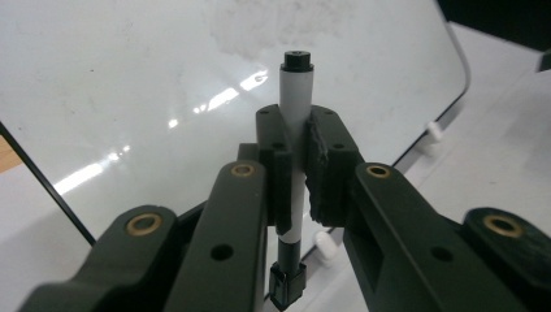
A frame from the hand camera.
How far into the scene is the marker at pixel x=295, y=111, counting from the camera? Use cm. A rough figure will do.
roughly 10cm
Between the spot at pixel x=335, y=29 and the spot at pixel x=497, y=95, which is nearer the lens?
the spot at pixel x=335, y=29
From where this photo was taken, how far away is the spot at pixel x=155, y=100? Use cm. A rough figure will do.
roughly 17cm
If you stretched a string from the marker at pixel x=295, y=111 straight to the spot at pixel x=181, y=147, how long would it be? Use cm. A rough figure will do.
roughly 10cm
I need the actual distance from the spot at pixel x=155, y=100 to the spot at pixel x=520, y=204, not the on-screen one. Use cm. A rough figure will do.
roughly 33cm
Is the spot at pixel x=520, y=204 set back farther from the camera than the spot at pixel x=112, y=211?
yes
